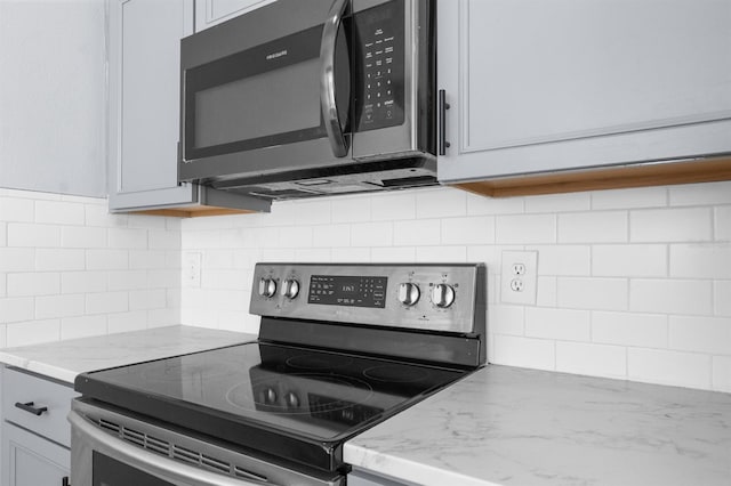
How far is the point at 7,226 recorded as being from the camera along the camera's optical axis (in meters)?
1.55

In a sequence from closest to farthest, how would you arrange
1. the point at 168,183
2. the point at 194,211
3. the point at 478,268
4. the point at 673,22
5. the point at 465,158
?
the point at 673,22 < the point at 465,158 < the point at 478,268 < the point at 168,183 < the point at 194,211

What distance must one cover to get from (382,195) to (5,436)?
4.45 feet

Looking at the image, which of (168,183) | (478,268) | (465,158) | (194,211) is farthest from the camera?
(194,211)

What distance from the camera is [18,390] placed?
4.69 feet

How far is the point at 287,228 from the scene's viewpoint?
1.75 metres

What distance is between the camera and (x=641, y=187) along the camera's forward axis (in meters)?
1.12

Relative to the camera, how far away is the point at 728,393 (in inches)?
40.7

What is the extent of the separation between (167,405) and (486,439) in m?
0.62

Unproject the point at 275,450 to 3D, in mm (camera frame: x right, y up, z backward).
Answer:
(-147, -341, -808)

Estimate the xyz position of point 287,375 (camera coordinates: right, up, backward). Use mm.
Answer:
(-192, -327, -1205)

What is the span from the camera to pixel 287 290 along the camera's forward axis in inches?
62.2

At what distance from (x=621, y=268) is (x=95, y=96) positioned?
5.92 feet

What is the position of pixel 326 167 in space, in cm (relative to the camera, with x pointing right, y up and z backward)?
(-10, 19, -123)

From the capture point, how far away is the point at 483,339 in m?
1.29

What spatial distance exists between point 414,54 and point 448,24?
0.35ft

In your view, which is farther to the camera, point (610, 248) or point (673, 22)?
point (610, 248)

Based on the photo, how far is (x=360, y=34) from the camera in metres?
1.10

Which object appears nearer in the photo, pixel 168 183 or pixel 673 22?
pixel 673 22

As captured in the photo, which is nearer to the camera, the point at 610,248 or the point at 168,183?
the point at 610,248

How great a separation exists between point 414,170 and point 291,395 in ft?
1.91

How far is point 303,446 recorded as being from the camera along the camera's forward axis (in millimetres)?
774

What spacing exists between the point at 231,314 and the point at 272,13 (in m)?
1.11
